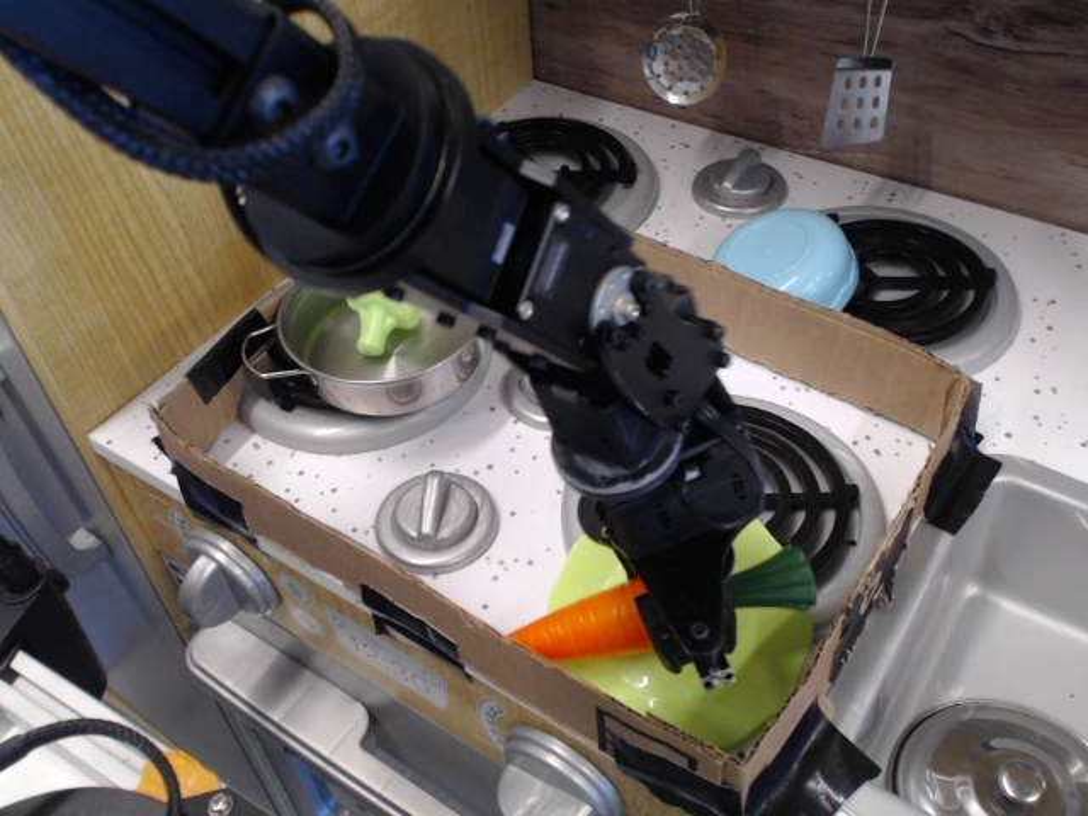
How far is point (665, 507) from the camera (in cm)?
30.7
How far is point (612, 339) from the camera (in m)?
0.238
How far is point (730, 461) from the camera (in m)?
0.300
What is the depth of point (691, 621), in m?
0.308
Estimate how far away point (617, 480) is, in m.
0.291
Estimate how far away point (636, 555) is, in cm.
32.1
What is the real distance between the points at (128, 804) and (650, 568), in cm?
16.0
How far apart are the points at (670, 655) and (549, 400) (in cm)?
10.8
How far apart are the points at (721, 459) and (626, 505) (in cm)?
3.1
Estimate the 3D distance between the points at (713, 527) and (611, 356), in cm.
10.1
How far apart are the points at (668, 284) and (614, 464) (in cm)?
5.2
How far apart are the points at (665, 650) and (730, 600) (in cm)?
2.7
